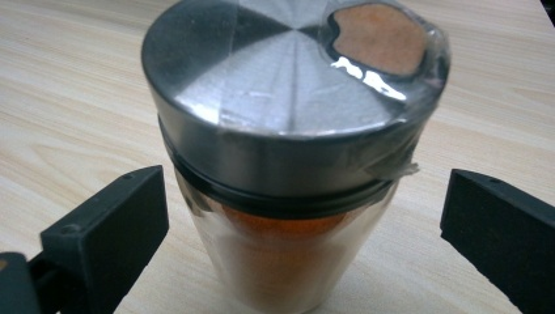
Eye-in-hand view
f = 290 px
Can you tell how far the steel lid at (x=295, y=131) is from the camera?
a. 7 cm b. 5 cm c. 3 cm
Answer:
b
distance from point (x=444, y=266) to the steel lid at (x=295, y=131)?
a. 8 cm b. 5 cm c. 17 cm d. 11 cm
Answer:
c
I'm checking: point (x=153, y=298) further than 20 cm from the camera?
a. Yes b. No
Answer:
b
Does point (x=443, y=13) appear closer to the camera than point (x=482, y=182) in this picture?
a. Yes b. No
Answer:
b
